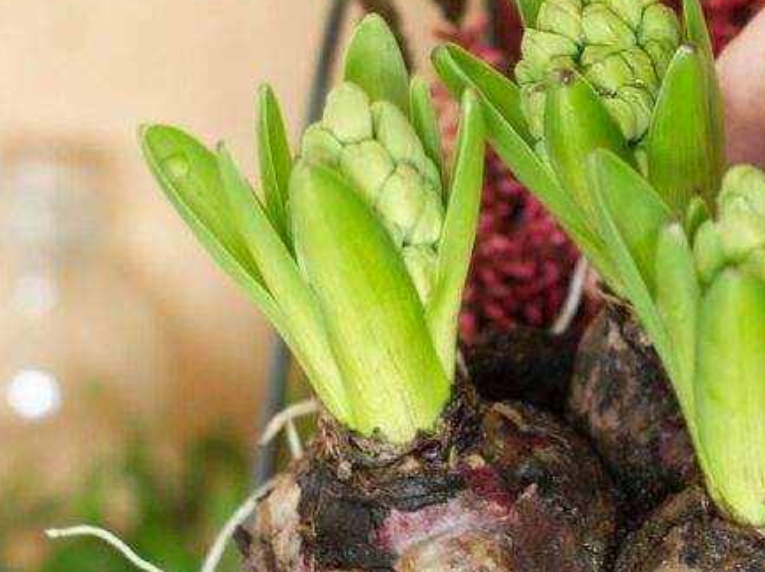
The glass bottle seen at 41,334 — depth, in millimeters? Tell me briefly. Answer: 892 mm or so.
